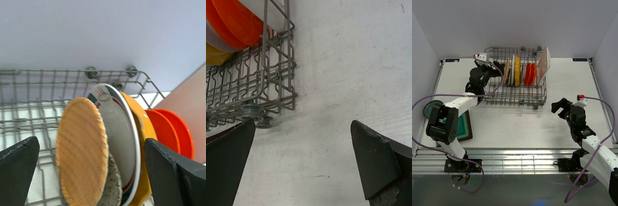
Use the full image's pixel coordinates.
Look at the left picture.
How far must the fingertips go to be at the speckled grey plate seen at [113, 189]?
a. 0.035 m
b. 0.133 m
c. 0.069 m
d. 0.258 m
b. 0.133 m
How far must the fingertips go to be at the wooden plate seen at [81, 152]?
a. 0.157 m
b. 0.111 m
a. 0.157 m
